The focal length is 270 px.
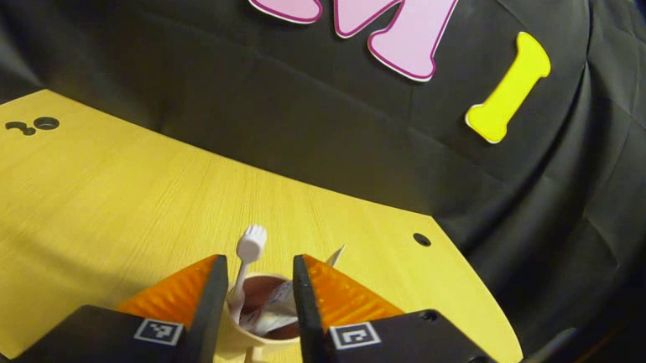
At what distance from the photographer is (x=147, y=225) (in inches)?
11.06

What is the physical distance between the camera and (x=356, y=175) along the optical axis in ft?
1.921

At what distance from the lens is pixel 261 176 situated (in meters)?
0.528

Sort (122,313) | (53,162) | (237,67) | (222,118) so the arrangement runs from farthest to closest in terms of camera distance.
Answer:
1. (222,118)
2. (237,67)
3. (53,162)
4. (122,313)

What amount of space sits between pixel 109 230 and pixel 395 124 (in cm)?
50.9

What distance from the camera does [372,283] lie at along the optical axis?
0.397 meters

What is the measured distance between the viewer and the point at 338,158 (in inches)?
21.54

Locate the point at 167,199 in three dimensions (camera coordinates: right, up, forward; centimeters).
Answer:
(-22.0, -3.6, 34.0)

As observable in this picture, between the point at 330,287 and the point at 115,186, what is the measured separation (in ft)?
1.126

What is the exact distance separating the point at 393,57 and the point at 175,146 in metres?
0.451

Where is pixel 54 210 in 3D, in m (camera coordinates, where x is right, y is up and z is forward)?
(-0.309, -0.060, 0.198)

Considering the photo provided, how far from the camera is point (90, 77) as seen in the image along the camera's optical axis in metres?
0.342

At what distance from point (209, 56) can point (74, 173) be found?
305 mm

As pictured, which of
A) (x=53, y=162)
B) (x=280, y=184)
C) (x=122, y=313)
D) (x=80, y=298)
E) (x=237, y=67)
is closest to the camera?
(x=122, y=313)

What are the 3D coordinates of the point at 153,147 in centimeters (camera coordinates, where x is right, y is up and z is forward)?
(-31.2, 6.5, 42.4)

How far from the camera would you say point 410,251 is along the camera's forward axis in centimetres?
53.4

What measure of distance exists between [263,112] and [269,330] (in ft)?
1.297

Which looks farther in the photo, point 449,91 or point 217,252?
point 449,91

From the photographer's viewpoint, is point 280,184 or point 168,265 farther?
point 280,184

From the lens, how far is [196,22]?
1.033ft

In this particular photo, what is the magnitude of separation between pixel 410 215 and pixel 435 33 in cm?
49.7

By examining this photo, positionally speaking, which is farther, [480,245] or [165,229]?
[480,245]

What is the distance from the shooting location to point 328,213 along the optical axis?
526 mm
